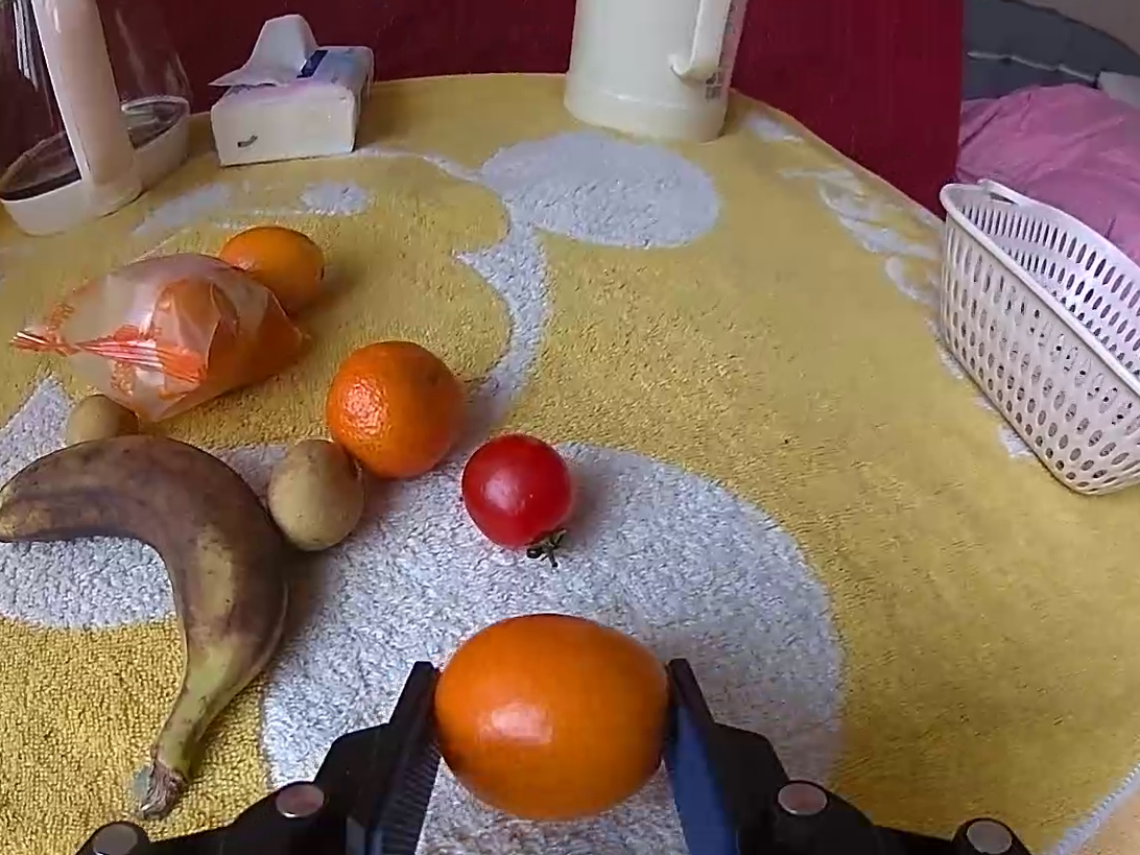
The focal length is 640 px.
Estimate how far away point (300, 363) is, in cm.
21.5
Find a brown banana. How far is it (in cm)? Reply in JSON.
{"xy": [192, 546], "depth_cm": 13.9}
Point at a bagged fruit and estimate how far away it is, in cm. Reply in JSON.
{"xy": [171, 334], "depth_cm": 15.5}
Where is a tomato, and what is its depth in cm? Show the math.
Position in the image: (518, 491)
Opposite edges: (463, 469), (571, 515)
Apparent size = sqrt((571 - 463)^2 + (515 - 469)^2) = 117 px
Actual size: about 2.9 cm
Distance = focal length * actual size / apparent size = 640 * 2.9 / 117 = 15.9 cm
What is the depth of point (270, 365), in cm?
20.3
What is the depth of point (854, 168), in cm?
42.2
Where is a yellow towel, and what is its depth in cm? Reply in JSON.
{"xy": [871, 473], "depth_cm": 20.1}
